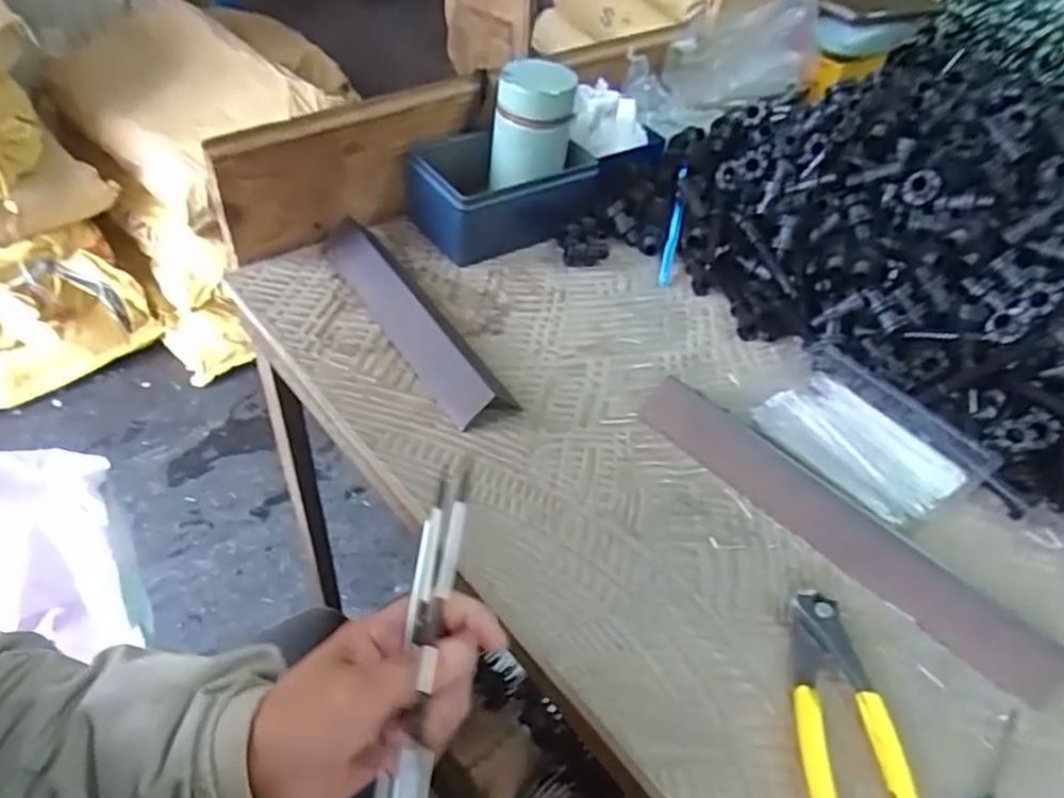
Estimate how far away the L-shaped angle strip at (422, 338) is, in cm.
55.5
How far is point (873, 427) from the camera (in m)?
0.483
